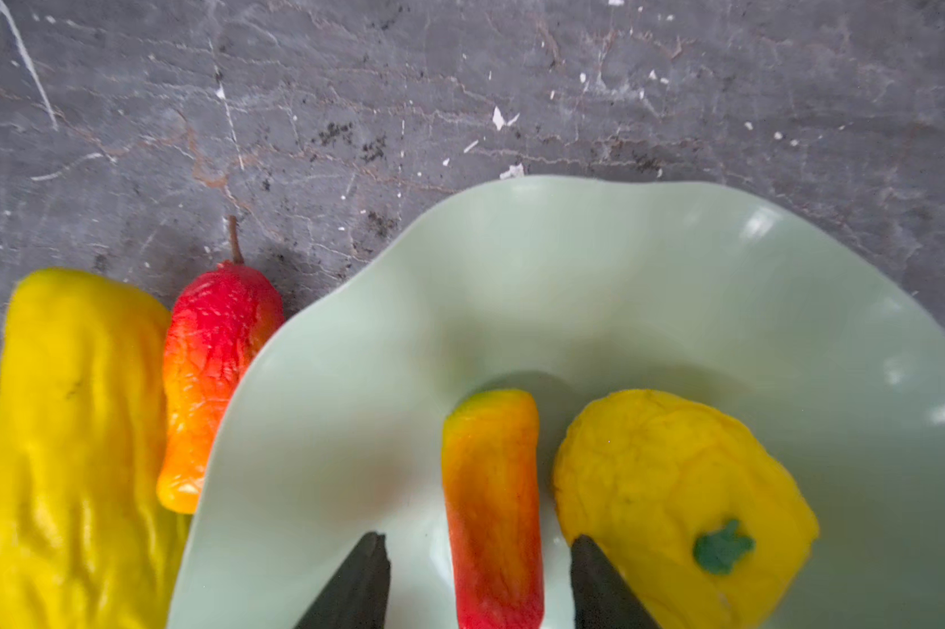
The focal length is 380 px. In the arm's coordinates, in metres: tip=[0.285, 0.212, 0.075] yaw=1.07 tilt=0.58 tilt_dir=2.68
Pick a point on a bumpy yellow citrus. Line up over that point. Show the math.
Bumpy yellow citrus: at (697, 514)
Going straight down, the gripper lands at: (480, 517)
Gap right in the image ≈ 0.053 m
Gap up in the image ≈ 0.009 m
Image right, in the arm's axes = (cos(yaw), sin(yaw)) = (cos(1.07), sin(1.07)) = (0.480, 0.877)
Image up, in the arm's axes = (-sin(yaw), cos(yaw)) = (-0.877, 0.480)
Move = gap right × image right + gap up × image up = 0.053 × (0.480, 0.877) + 0.009 × (-0.877, 0.480) = (0.018, 0.051) m
New position = tip + move = (0.285, 0.212) + (0.018, 0.051) = (0.303, 0.263) m
Length of the move = √(0.018² + 0.051²) = 0.054 m
Lined up before the move (within 0.02 m)? 0.054 ≥ 0.02, so no
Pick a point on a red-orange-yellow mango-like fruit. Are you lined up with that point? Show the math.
Red-orange-yellow mango-like fruit: at (492, 429)
Going straight down, the gripper lands at: (480, 517)
Gap right in the image ≈ 0.004 m
Gap up in the image ≈ 0.025 m
Image right, in the arm's axes = (cos(yaw), sin(yaw)) = (cos(1.07), sin(1.07)) = (0.480, 0.877)
Image up, in the arm's axes = (-sin(yaw), cos(yaw)) = (-0.877, 0.480)
Move = gap right × image right + gap up × image up = 0.004 × (0.480, 0.877) + 0.025 × (-0.877, 0.480) = (-0.020, 0.016) m
New position = tip + move = (0.285, 0.212) + (-0.020, 0.016) = (0.265, 0.228) m
Length of the move = √((-0.020)² + 0.016²) = 0.026 m
Lined up (within 0.02 m)? 0.026 ≥ 0.02, so no
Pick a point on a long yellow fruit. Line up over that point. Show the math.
Long yellow fruit: at (72, 536)
Going straight down, the gripper lands at: (480, 517)
Gap right in the image ≈ -0.121 m
Gap up in the image ≈ -0.004 m
Image right, in the arm's axes = (cos(yaw), sin(yaw)) = (cos(1.07), sin(1.07)) = (0.480, 0.877)
Image up, in the arm's axes = (-sin(yaw), cos(yaw)) = (-0.877, 0.480)
Move = gap right × image right + gap up × image up = -0.121 × (0.480, 0.877) + (-0.004) × (-0.877, 0.480) = (-0.055, -0.108) m
New position = tip + move = (0.285, 0.212) + (-0.055, -0.108) = (0.230, 0.104) m
Length of the move = √((-0.055)² + (-0.108)²) = 0.121 m
Lined up before the move (within 0.02 m)? 0.121 ≥ 0.02, so no
